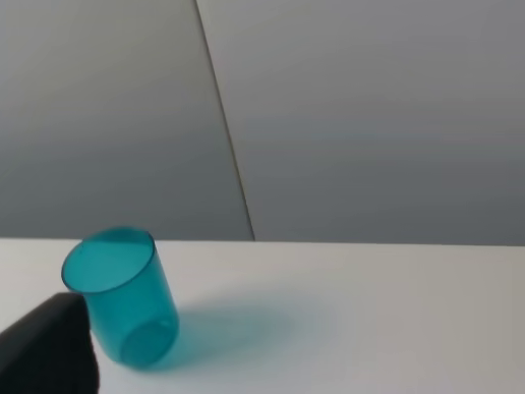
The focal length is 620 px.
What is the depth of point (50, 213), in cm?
85.8
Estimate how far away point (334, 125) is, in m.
0.685
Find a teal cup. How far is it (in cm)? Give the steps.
Location: (113, 267)
Edges: (99, 233), (143, 367)
Size in the image = sqrt((143 - 99)^2 + (367 - 233)^2) = 141 px
Physical size: about 11.3 cm
Depth = focal length * physical size / size in the image = 620 * 11.3 / 141 = 49.7 cm
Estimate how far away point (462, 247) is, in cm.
57.9
